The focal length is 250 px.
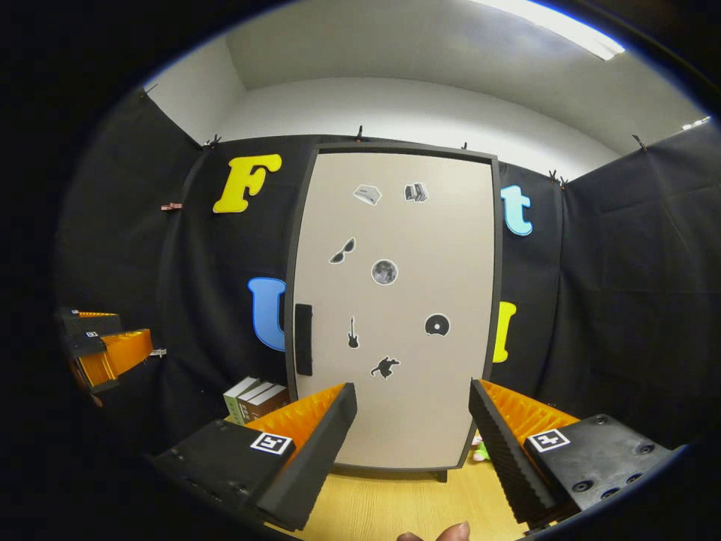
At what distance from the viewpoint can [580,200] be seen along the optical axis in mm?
651

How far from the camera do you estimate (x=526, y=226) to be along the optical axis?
0.922 m

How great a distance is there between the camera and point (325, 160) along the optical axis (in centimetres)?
46.3

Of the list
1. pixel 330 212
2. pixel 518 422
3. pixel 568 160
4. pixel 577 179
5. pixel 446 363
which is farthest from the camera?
pixel 568 160

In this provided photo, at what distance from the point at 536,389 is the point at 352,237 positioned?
45.09 inches

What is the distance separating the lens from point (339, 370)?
0.410m

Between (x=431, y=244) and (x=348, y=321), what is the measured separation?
0.694 feet

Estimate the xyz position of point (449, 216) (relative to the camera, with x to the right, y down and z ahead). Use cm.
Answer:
(15.9, -11.3, 40.6)

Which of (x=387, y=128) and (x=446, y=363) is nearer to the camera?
(x=446, y=363)

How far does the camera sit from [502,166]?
38.15 inches

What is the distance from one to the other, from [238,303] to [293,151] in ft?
2.548

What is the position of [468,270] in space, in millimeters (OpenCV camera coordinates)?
(187, -1, 390)

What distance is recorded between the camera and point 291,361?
0.425 m

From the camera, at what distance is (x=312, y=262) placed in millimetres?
441

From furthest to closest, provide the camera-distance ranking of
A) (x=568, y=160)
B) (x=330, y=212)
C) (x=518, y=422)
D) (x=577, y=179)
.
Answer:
(x=568, y=160)
(x=577, y=179)
(x=330, y=212)
(x=518, y=422)

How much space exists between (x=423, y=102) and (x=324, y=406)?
165.7 cm

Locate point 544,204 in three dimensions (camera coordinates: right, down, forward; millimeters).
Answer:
(887, -388, 895)

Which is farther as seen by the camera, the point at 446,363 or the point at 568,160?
the point at 568,160

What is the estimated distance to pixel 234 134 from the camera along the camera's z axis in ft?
2.974

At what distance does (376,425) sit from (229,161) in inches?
50.96

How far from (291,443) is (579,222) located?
1138 millimetres

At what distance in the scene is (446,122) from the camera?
3.668 ft

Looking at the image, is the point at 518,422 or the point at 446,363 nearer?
the point at 518,422
